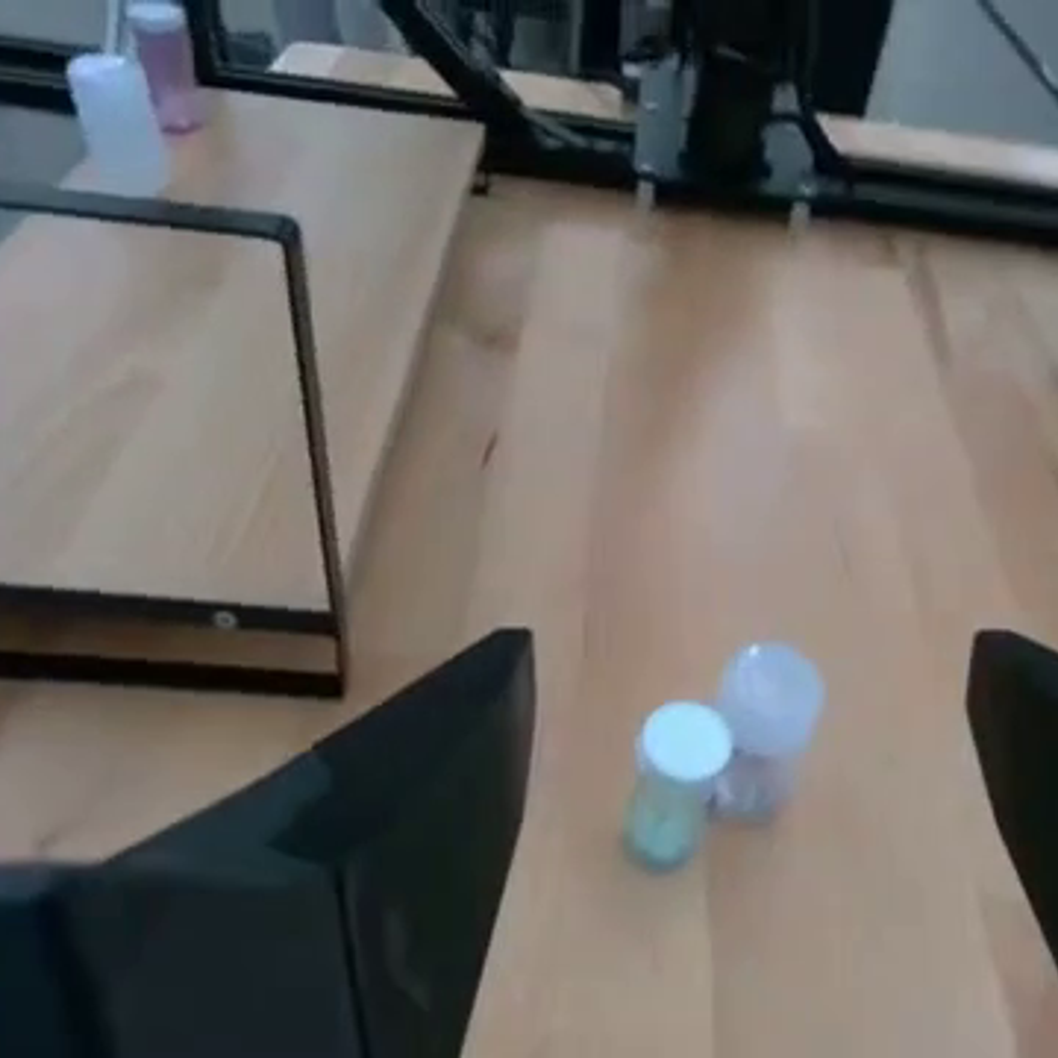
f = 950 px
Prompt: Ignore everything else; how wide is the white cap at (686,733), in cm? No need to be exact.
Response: 3 centimeters

